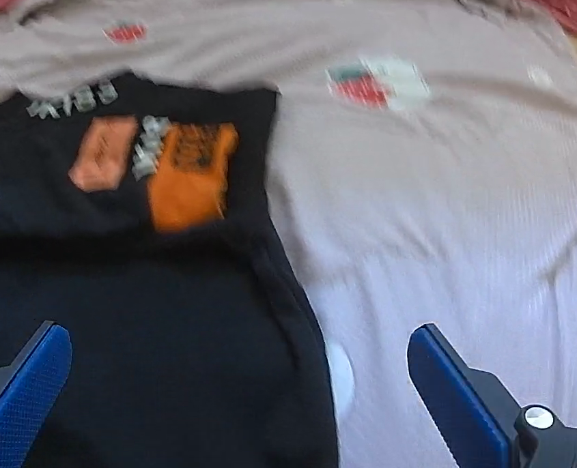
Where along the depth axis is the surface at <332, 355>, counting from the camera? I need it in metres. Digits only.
0.220
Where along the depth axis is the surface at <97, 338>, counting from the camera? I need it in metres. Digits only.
0.212
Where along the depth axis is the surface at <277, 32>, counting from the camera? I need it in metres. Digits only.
0.429
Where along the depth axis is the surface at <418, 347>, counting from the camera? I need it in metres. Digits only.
0.108
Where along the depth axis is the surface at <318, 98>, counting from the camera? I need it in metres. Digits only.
0.359
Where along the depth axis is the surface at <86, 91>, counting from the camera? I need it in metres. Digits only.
0.352
